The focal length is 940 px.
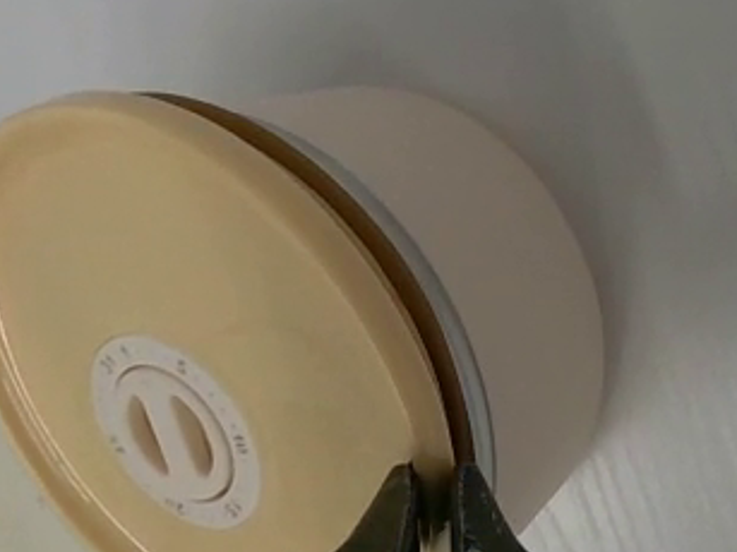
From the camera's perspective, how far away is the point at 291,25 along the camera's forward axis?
230 mm

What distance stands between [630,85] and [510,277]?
48 millimetres

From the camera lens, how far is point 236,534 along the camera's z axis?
0.182 m

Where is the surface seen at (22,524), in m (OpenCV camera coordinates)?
(-0.130, 0.094, 0.361)

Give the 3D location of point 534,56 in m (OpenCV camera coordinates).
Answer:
(0.034, -0.045, 0.195)

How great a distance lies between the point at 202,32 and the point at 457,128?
0.083 m

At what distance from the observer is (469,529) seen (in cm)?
10.9

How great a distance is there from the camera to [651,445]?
20.3cm

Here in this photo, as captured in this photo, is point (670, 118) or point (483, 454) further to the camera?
point (670, 118)

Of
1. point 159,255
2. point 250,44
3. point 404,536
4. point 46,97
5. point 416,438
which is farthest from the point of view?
point 46,97

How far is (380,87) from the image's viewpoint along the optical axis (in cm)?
22.0

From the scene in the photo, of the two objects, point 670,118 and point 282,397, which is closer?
point 282,397

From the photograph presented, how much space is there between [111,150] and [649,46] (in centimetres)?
10.1

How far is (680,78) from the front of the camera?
17.9 cm

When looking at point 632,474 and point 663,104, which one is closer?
point 663,104

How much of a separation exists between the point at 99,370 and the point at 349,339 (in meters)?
0.065

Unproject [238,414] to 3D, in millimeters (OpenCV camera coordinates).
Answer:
(-23, 25, 168)

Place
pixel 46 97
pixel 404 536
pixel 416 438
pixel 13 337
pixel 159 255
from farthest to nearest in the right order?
pixel 46 97 > pixel 13 337 > pixel 159 255 > pixel 416 438 > pixel 404 536

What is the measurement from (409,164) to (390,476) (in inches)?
2.43

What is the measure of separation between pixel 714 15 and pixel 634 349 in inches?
2.74

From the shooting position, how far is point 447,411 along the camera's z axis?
0.479ft

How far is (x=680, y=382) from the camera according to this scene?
195mm

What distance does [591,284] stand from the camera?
0.197 m
